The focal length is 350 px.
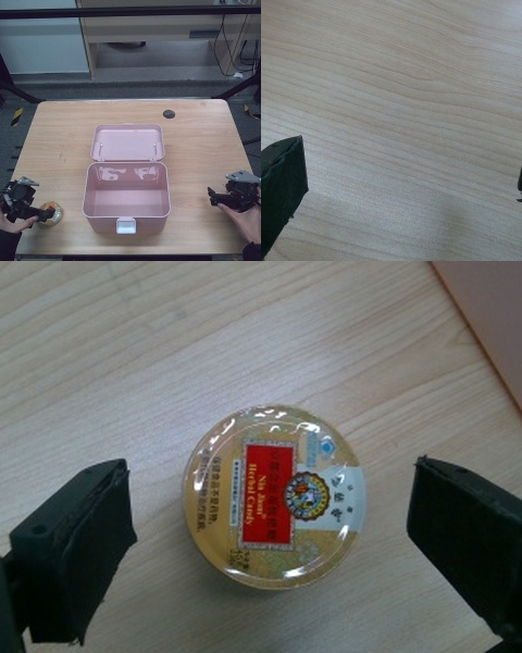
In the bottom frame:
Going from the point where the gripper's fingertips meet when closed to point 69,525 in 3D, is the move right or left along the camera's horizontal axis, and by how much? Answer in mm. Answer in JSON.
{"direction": "left", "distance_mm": 37}

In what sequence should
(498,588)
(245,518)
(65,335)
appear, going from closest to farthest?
1. (498,588)
2. (245,518)
3. (65,335)

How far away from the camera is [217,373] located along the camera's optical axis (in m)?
0.158

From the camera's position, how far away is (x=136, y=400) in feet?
0.494

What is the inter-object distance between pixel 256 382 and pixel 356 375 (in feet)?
0.154

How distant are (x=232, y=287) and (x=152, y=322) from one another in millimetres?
41

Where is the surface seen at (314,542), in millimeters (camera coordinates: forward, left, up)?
(132, -19, -31)

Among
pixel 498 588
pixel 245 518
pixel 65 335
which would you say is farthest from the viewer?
pixel 65 335

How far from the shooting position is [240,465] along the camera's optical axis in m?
0.131

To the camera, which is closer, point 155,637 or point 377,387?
point 155,637

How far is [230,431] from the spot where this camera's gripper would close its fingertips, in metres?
0.028

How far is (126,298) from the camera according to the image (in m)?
0.156

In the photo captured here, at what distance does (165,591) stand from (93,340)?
0.113 metres

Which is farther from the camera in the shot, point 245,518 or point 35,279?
point 35,279

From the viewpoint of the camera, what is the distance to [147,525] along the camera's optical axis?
0.145 meters

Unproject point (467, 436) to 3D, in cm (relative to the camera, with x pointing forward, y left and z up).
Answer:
(17.3, -9.6, 1.0)

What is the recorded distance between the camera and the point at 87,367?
0.489 feet

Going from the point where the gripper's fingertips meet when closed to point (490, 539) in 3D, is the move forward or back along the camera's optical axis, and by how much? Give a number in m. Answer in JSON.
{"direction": "back", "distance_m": 0.039}

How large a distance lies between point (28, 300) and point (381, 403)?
167mm

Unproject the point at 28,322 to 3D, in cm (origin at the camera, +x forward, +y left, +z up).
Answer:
(14.7, 10.3, 6.0)

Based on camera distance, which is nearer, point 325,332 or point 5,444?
point 5,444

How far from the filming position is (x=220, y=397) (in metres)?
0.157

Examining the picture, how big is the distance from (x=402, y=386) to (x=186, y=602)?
13.7 centimetres

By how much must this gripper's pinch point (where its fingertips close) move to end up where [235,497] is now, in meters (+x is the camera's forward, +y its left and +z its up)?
(0.016, 0.011, -0.008)

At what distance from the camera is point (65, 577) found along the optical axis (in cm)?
6.0

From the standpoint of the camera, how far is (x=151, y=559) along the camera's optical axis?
0.143m

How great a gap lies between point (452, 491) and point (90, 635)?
0.454 feet
